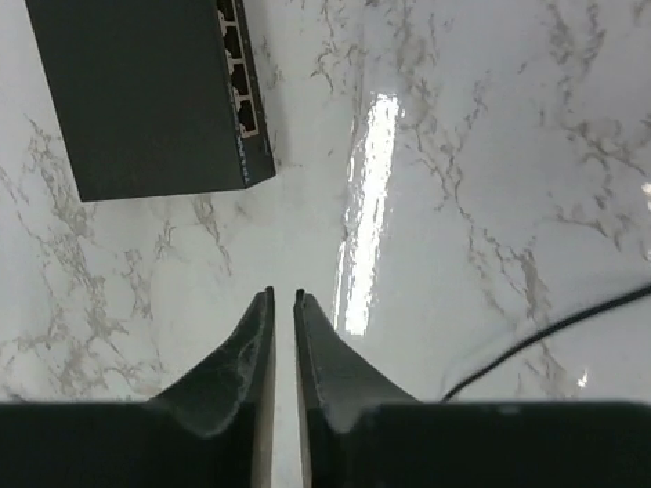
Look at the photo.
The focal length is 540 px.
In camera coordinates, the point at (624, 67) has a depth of 17.4 cm.
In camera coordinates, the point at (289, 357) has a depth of 27.1 cm.
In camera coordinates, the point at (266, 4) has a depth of 21.5 cm.
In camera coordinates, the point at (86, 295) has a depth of 32.4 cm.
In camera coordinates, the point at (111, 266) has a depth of 30.5 cm.
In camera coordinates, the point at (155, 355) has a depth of 31.5 cm.
